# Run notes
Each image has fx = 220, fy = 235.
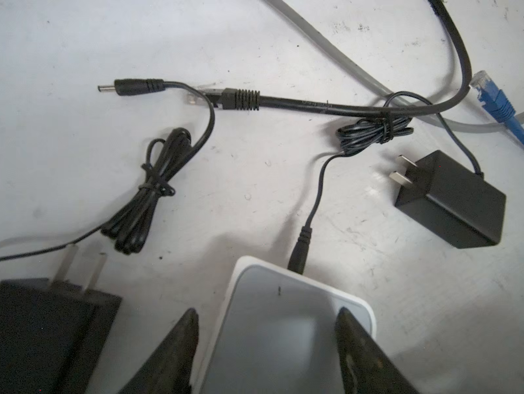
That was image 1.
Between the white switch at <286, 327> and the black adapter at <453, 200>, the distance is 11.3 cm.
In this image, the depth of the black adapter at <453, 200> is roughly 12.2 cm.
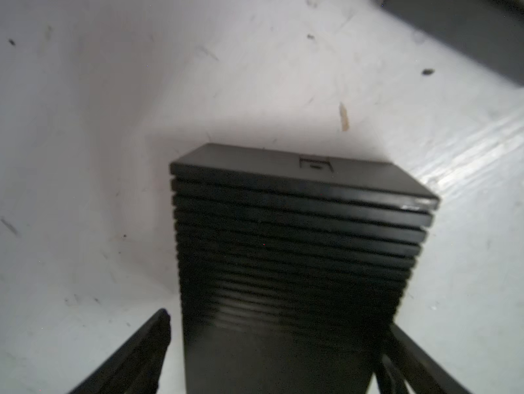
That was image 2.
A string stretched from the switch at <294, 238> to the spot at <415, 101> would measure 5.3 cm.
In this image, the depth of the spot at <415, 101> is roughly 6.5 cm.
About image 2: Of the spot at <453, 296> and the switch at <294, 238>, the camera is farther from the spot at <453, 296>.
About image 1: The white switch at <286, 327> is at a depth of 8.9 cm.
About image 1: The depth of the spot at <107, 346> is 9.9 cm.
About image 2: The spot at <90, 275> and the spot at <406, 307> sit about 15.0 cm from each other.
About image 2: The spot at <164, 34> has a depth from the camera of 7.2 cm.
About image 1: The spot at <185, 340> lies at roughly 8.2 cm from the camera.
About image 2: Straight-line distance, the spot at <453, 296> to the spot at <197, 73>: 12.4 cm.
